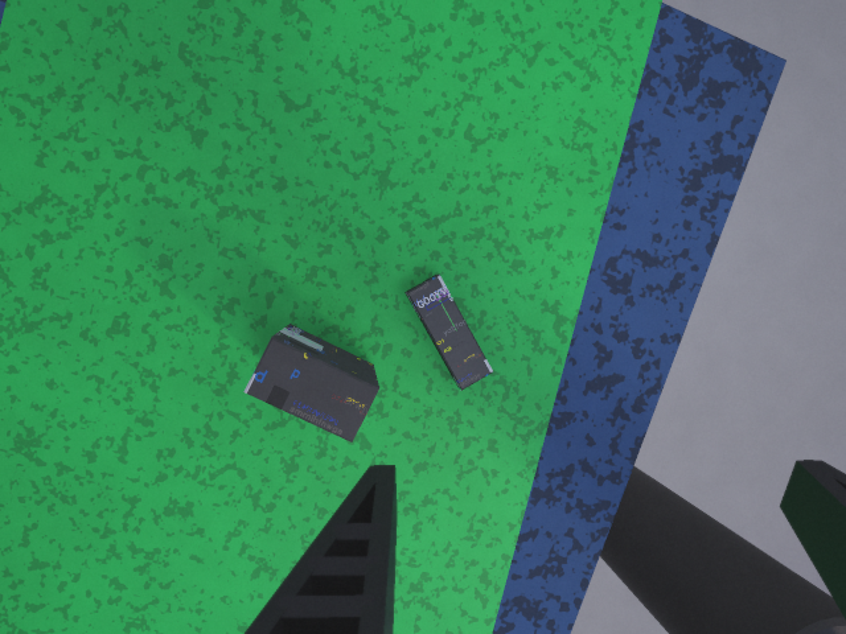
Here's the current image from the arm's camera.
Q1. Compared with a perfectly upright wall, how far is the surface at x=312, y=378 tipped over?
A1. 90°

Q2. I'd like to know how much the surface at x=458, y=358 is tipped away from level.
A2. 0°

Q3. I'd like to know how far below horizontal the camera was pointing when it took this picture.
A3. 82°

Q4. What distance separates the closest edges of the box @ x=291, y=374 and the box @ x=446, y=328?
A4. 0.032m

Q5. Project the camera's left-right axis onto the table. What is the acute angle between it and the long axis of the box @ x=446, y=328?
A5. 61°

